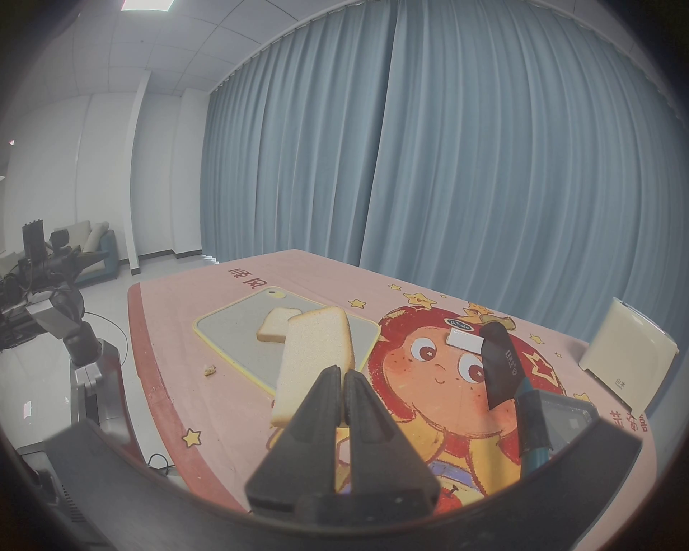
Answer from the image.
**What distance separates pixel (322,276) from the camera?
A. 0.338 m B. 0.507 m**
B. 0.507 m

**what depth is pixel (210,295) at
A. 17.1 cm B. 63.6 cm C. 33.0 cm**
C. 33.0 cm

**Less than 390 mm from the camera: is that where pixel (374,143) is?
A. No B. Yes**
A. No

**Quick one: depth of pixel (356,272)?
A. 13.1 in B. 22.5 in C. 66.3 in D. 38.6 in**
B. 22.5 in

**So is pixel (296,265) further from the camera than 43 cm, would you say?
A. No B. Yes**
B. Yes

